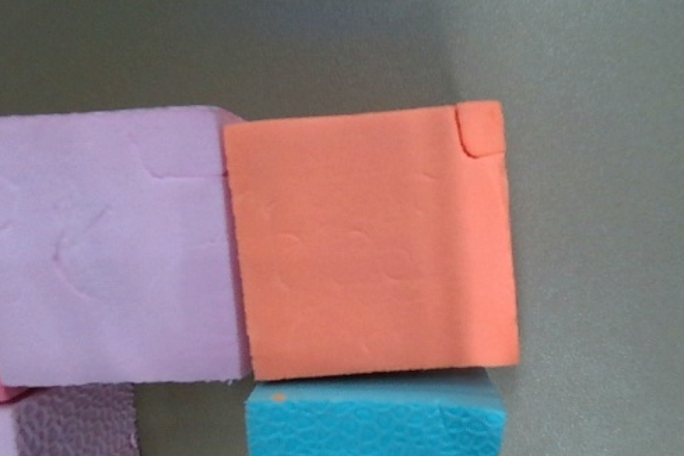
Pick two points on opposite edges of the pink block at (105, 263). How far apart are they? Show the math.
Physical span ≈ 6.1 cm
Endpoints: (99, 112), (110, 382)
Apparent span = √((110 − 99)² + (382 − 112)²) = 270 px
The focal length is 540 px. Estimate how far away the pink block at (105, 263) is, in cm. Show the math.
Distance = focal length × physical span ÷ apparent span = 540 × 6.1 ÷ 270 = 12.2 cm
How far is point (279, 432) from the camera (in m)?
0.119
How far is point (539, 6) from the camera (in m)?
0.172
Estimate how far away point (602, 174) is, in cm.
17.6
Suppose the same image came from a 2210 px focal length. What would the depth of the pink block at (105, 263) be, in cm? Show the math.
Distance = focal length × physical span ÷ apparent span = 2210 × 6.1 ÷ 270 = 49.9 cm
